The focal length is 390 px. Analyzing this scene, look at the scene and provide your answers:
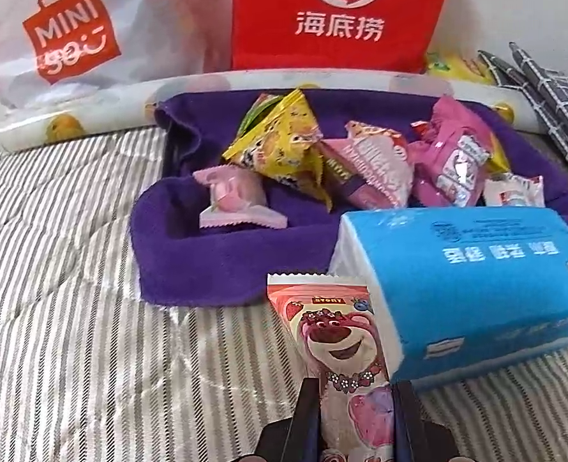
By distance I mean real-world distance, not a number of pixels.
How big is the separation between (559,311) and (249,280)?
16.1cm

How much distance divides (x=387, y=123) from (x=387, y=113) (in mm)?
12

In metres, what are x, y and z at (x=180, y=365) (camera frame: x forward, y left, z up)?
(0.192, 0.055, -0.067)

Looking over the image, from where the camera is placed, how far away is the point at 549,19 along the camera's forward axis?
18.80 inches

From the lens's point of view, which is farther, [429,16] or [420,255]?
[429,16]

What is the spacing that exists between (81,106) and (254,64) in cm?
18.9

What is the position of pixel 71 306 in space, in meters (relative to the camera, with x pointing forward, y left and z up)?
(0.216, 0.133, -0.040)

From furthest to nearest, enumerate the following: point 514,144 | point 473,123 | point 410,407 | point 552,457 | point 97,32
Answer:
point 514,144 → point 97,32 → point 473,123 → point 552,457 → point 410,407

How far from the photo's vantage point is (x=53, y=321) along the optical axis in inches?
8.15

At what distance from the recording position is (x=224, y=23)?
0.456 m

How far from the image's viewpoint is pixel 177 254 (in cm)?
20.2

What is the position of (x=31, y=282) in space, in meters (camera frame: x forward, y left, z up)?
(0.228, 0.175, -0.026)

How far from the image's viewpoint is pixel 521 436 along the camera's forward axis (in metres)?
0.158

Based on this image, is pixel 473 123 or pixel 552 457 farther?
pixel 473 123

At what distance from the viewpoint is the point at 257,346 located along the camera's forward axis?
0.201 meters

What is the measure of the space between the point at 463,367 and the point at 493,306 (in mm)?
35

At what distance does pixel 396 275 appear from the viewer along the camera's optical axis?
0.165m

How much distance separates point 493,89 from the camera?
0.423 metres

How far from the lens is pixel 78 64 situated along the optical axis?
327 millimetres

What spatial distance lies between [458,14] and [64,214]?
556mm

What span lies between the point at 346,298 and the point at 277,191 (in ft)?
0.556

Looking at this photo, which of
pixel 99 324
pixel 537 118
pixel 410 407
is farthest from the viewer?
pixel 537 118

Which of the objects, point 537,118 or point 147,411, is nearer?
point 147,411
